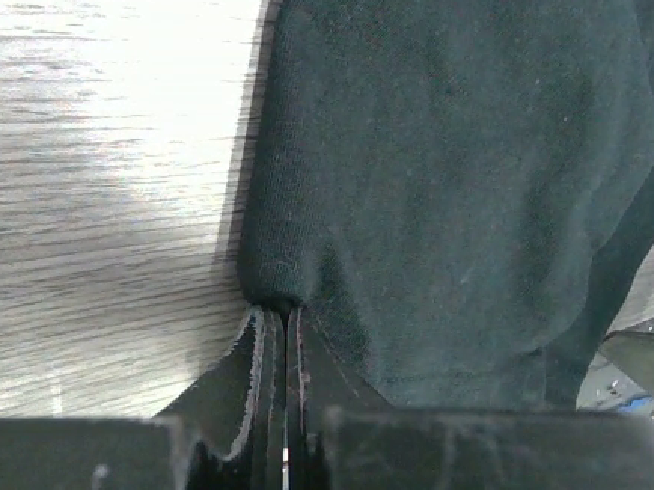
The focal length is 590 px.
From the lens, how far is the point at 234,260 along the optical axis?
0.14 m

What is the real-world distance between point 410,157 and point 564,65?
0.198 ft

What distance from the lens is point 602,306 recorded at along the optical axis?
0.25 m

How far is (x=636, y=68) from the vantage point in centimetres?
20.1

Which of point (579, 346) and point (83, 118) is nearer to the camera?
point (83, 118)

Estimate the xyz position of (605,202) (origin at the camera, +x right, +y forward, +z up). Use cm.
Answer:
(10.3, 22.4, 1.6)

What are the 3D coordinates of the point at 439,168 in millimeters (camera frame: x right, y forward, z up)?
(30, 162, 21)

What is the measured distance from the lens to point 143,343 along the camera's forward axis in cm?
13.2

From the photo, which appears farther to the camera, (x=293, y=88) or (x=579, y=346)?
(x=579, y=346)

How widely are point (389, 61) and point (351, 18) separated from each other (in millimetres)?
15

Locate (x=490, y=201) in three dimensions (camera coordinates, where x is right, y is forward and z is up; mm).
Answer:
(49, 181, 13)

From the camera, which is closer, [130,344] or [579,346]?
[130,344]

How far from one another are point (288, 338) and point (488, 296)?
0.343 feet

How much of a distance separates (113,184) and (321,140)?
0.154 feet

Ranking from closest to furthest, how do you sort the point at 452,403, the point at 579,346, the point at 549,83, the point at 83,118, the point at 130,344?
the point at 83,118 → the point at 130,344 → the point at 549,83 → the point at 452,403 → the point at 579,346

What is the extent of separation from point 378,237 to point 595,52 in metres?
0.09

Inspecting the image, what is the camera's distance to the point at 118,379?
13.1 centimetres

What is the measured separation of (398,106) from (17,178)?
87mm

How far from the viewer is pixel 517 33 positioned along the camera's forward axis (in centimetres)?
16.0

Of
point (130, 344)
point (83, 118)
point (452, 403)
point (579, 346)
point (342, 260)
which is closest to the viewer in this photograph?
point (83, 118)

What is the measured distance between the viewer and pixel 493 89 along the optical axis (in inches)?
6.42

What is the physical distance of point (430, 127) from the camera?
0.15 m

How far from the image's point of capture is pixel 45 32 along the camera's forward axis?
0.10 metres
